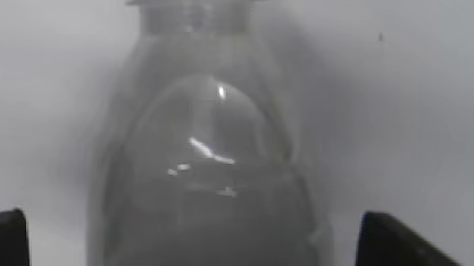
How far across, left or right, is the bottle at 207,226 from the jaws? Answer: right 0.006 metres
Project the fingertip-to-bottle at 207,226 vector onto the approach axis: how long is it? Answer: about 0.030 metres
